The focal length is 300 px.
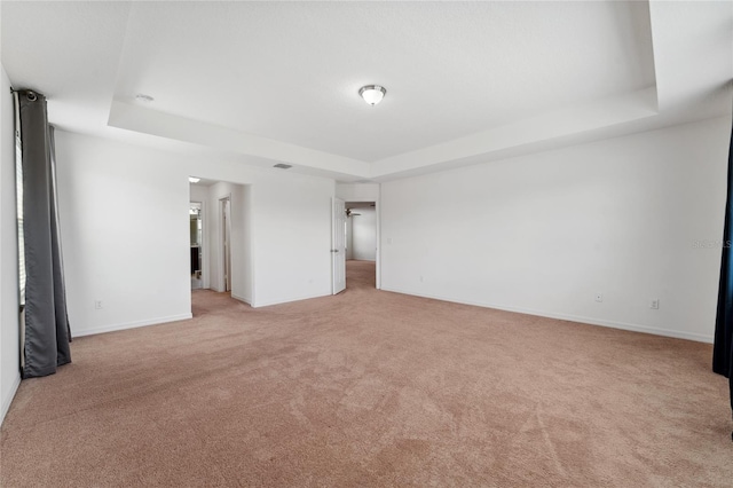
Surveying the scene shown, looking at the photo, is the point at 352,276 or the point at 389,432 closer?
the point at 389,432

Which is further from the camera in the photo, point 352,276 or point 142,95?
point 352,276

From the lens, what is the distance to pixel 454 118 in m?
4.02

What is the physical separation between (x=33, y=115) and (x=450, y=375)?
437 cm

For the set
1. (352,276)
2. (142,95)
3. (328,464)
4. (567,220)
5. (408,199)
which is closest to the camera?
(328,464)

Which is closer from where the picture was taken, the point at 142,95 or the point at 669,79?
the point at 669,79

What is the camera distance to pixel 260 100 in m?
3.42

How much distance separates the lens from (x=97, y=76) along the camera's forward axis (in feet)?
8.17

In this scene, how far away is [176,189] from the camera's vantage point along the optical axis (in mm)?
4613

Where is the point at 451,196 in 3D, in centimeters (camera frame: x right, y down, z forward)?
(165, -92, 589)

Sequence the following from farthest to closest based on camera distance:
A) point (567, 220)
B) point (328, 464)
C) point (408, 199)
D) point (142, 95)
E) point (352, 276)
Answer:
1. point (352, 276)
2. point (408, 199)
3. point (567, 220)
4. point (142, 95)
5. point (328, 464)

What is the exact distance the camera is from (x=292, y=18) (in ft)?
7.09

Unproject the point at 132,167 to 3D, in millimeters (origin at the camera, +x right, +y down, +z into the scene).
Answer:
(-3252, -1058, 4227)

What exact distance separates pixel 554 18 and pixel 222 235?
23.0ft

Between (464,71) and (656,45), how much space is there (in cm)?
136

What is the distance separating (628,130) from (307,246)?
5.33 m

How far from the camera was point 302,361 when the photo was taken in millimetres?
3053

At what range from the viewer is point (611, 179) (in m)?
4.12

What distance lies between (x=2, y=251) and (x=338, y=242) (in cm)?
510

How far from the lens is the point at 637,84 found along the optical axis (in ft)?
10.4

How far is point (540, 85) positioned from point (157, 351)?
499cm

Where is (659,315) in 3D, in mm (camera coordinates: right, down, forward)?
(3682, 901, 3830)

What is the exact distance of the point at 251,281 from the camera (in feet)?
18.3
